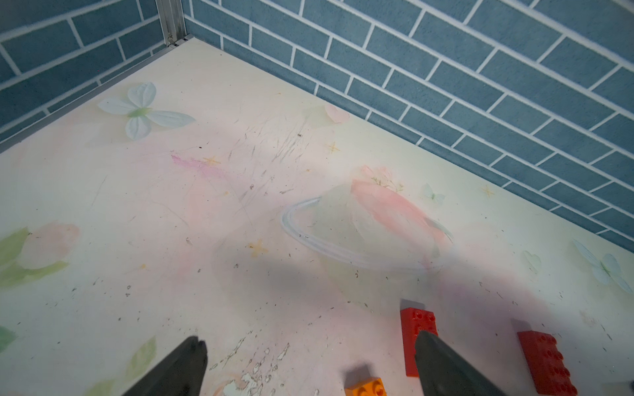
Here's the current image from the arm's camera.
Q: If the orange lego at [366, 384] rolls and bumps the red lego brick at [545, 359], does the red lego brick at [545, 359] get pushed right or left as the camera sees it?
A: right
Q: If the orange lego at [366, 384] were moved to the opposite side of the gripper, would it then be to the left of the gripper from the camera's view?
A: yes
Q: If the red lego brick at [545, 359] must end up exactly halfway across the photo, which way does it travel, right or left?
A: left
